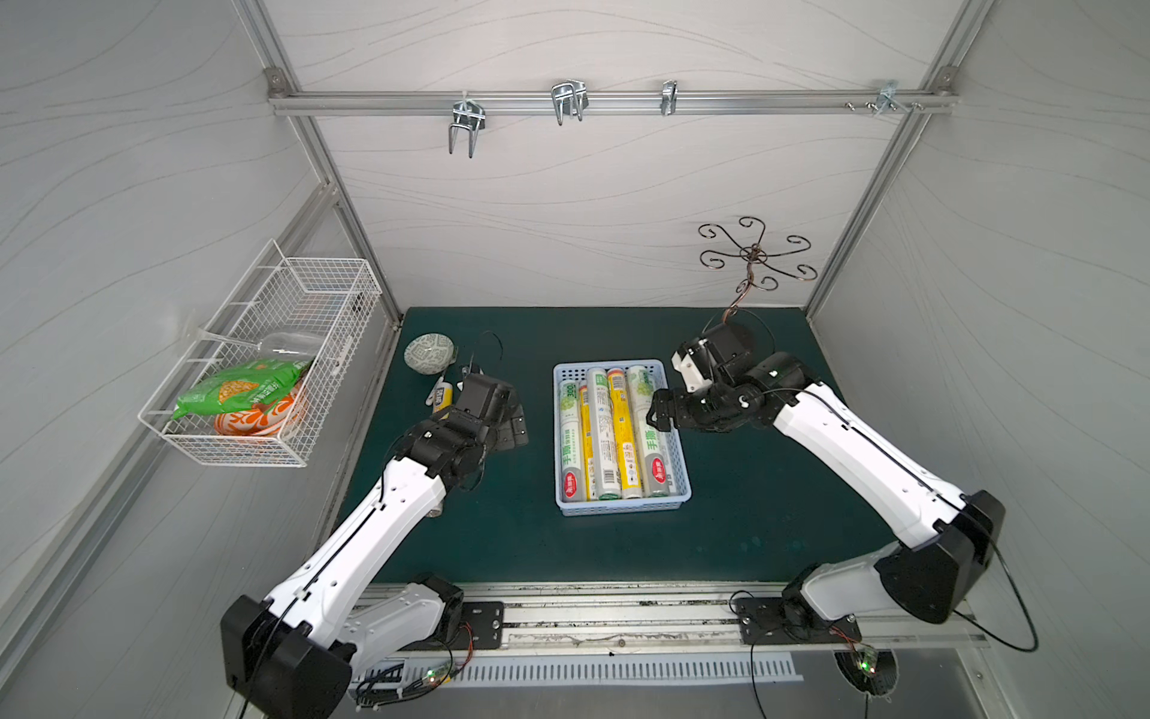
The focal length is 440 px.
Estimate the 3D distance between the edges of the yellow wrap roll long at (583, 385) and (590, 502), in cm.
26.4
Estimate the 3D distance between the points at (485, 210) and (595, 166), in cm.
27.7
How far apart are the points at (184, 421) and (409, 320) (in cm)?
69.0
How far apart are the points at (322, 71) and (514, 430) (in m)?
0.742
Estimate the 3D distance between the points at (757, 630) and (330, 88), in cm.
123.3
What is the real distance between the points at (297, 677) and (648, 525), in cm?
62.1
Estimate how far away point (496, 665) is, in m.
0.711
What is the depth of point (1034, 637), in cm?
36.5
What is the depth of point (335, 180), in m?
0.934
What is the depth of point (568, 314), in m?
1.252
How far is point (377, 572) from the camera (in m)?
0.461
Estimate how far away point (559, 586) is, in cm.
81.5
